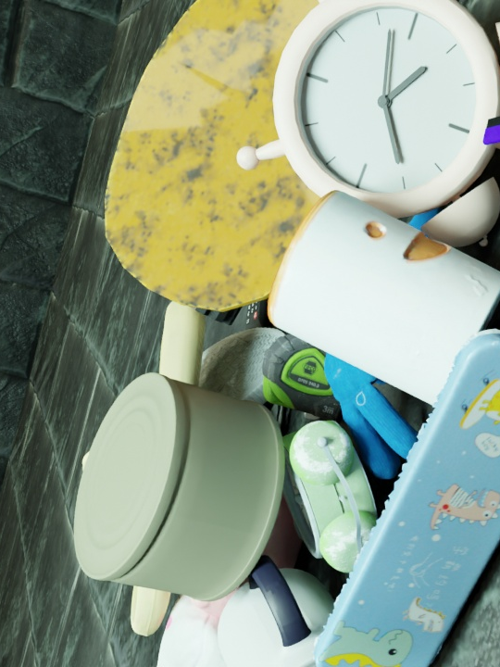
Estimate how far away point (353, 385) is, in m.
0.51
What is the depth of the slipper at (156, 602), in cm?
64.7
